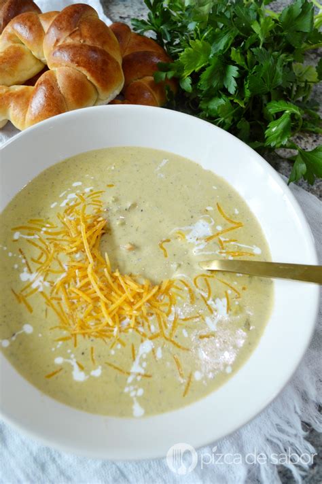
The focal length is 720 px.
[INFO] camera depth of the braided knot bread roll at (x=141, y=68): 0.544 metres
